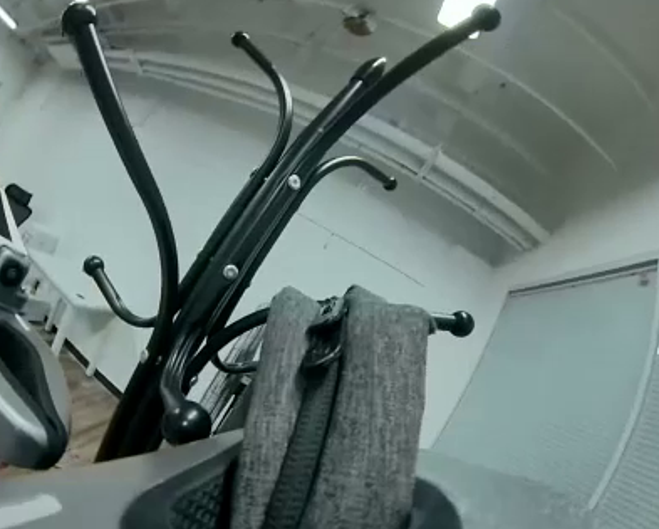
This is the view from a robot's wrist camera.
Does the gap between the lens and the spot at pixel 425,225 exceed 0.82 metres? yep
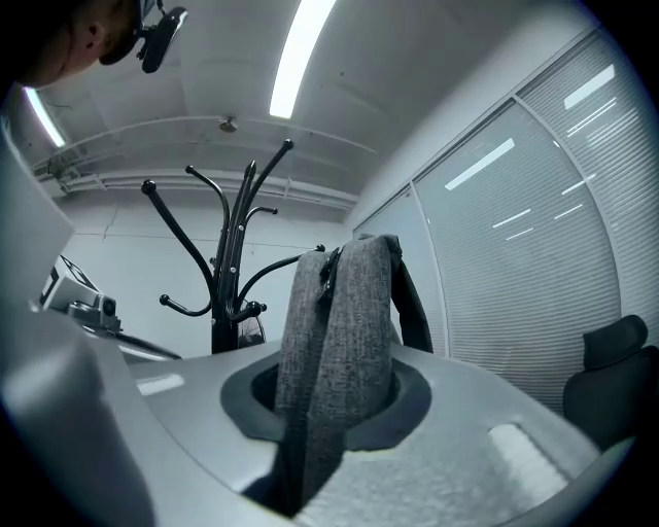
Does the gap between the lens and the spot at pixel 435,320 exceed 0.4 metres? yep
